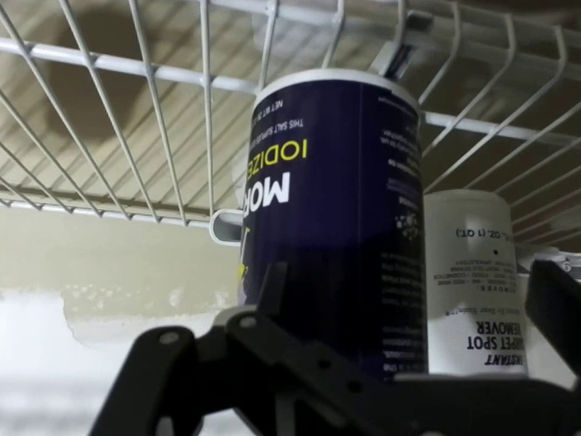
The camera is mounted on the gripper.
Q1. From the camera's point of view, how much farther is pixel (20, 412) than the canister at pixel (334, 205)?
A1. Approximately 23.1 centimeters.

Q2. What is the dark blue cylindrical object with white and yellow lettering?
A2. It is a container of Morton iodized salt.

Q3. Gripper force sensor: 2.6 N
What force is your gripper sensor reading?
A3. The gripper force sensor reads 2.6 N.

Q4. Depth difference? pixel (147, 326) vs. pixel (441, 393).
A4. Approximately 34.9 centimeters.

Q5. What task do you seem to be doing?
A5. Handling a container near a wire shelf

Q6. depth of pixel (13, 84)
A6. Approximately 50.8 centimeters.

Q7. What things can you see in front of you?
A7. Salt canister, carpet spot remover, wire shelf, wall, gripper

